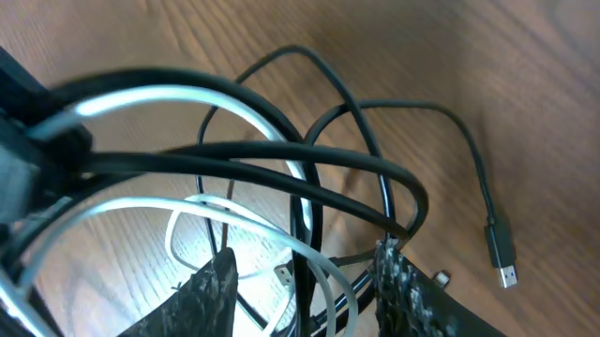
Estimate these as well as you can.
Prompt: If the gripper were to line up with the black USB plug at pixel (499, 237), would it shift left or right? Reply in plain English.
Response: Right!

Prompt: how far in front of the tool tip is the black USB plug at pixel (499, 237), along the approach
(Unit: m) Round it. Reply in plain English.
Response: It's 0.10 m.

